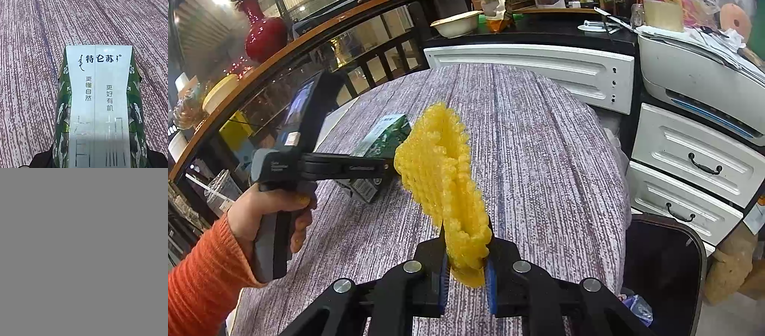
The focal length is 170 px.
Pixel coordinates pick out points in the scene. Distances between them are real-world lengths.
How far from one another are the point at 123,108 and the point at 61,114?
3.2cm

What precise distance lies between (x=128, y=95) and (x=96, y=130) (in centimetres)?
2.5

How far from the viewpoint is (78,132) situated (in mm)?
79

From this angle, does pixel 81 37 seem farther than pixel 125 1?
No

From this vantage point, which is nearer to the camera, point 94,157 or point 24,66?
point 94,157

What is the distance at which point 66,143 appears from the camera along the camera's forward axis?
77 mm

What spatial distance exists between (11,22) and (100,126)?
20.9 cm

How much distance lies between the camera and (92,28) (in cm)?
19.6

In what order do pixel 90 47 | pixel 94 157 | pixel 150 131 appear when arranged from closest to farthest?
pixel 94 157
pixel 90 47
pixel 150 131

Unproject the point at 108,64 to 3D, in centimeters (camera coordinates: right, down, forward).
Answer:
(1.4, -1.1, 9.7)

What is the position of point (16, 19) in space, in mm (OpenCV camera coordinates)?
(-98, -92, 219)

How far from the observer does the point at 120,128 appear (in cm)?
7.9

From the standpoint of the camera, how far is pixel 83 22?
0.672 ft

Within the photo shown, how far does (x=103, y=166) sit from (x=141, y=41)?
0.502ft

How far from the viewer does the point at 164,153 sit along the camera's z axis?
0.115 meters

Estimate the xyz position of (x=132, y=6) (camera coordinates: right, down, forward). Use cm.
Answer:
(6.8, -11.4, 22.4)

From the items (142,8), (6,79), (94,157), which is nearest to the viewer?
(94,157)

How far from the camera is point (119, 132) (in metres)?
0.078

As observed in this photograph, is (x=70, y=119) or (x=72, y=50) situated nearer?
(x=70, y=119)

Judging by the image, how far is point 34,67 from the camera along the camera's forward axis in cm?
16.9

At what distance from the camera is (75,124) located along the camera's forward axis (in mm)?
82

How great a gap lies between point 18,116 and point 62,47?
86mm

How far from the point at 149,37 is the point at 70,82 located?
0.447 ft
